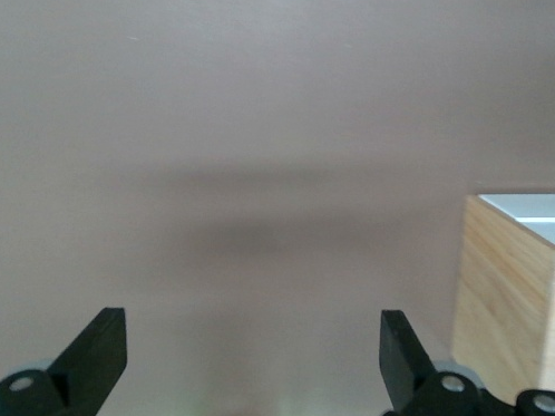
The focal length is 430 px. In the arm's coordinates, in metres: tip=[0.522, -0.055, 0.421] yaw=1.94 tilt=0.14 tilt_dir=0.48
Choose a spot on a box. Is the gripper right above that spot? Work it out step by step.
Box: pixel (544, 318)
Going straight down, the gripper lands at: (269, 130)
Gap right in the picture: about 0.269 m
Gap up in the picture: about -0.156 m
Picture right, in the arm's axes = (cos(yaw), sin(yaw)) = (cos(1.94), sin(1.94)) = (-0.361, 0.933)
Picture up, in the arm's axes = (-sin(yaw), cos(yaw)) = (-0.933, -0.361)
Move = gap right * picture right + gap up * picture up = 0.269 * (-0.361, 0.933) + (-0.156) * (-0.933, -0.361) = (0.048, 0.307) m
Goal = tip + move = (0.522, -0.055) + (0.048, 0.307) = (0.570, 0.252) m
Length of the move = sqrt(0.048^2 + 0.307^2) = 0.311 m
Lined up (within 0.02 m)? 0.311 >= 0.02, so no
